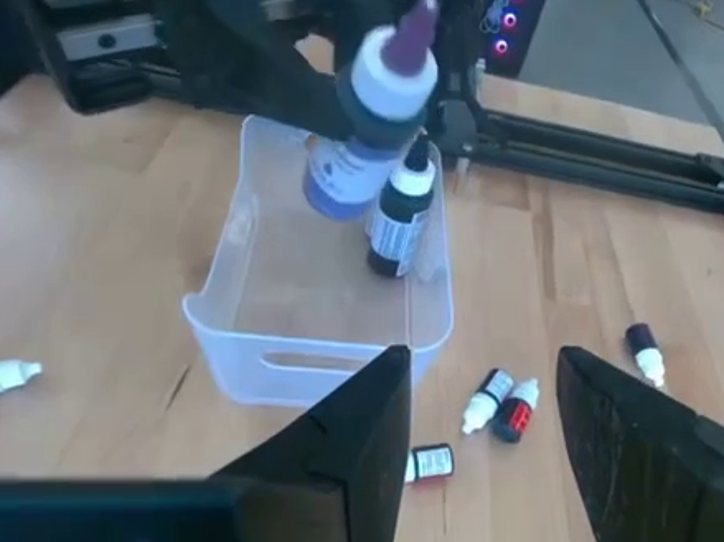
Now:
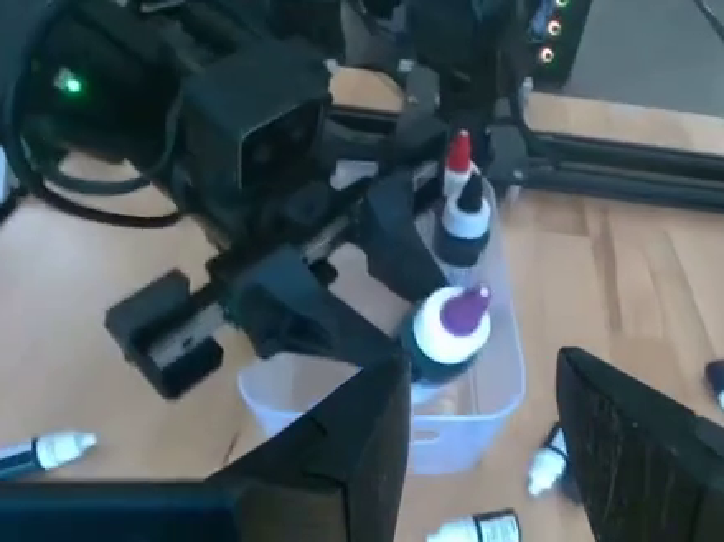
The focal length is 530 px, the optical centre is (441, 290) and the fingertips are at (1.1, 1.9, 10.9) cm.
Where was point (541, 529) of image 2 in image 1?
[472, 465]
